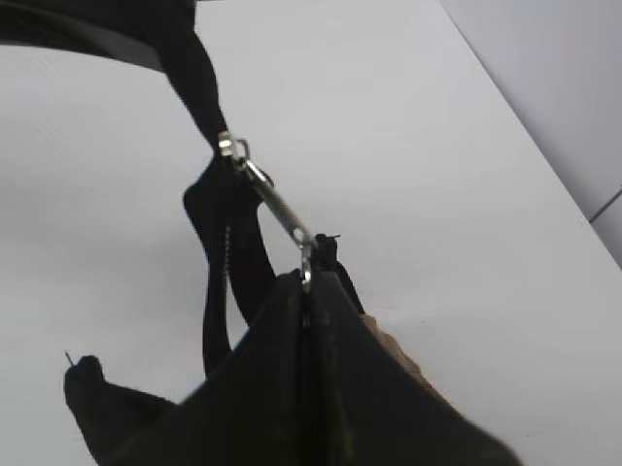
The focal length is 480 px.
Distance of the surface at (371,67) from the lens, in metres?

0.522 metres.

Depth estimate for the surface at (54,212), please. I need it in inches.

15.8 inches.

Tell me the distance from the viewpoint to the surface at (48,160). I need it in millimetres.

433 millimetres.

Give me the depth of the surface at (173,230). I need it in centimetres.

39.7 centimetres.

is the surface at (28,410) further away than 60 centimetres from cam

No.

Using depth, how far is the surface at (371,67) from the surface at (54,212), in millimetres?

343 millimetres.

